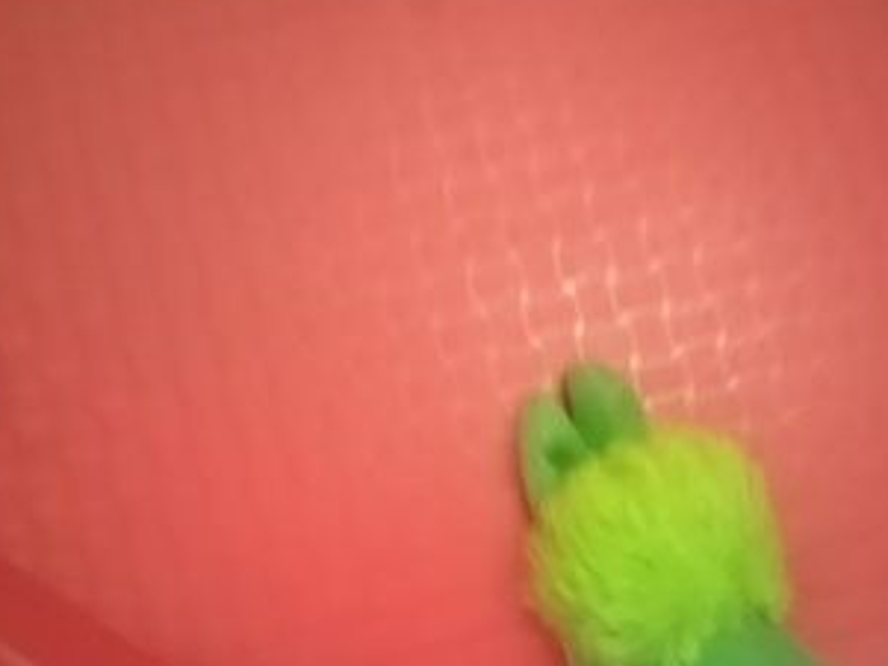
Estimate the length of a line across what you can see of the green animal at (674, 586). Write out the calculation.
Physical size: about 3.9 cm
Edge pixels: (555, 632), (781, 546)
Size in pixels = sqrt((781 - 555)^2 + (632 - 546)^2) = 242 px
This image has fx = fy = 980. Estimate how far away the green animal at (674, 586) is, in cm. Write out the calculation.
Distance from the camera = focal length * physical size / size in pixels = 980 * 3.9 / 242 = 15.8 cm
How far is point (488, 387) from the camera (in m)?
0.183
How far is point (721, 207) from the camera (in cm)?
18.7
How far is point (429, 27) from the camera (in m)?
0.189
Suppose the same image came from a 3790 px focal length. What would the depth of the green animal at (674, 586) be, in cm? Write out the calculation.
Distance from the camera = focal length * physical size / size in pixels = 3790 * 3.9 / 242 = 61.1 cm
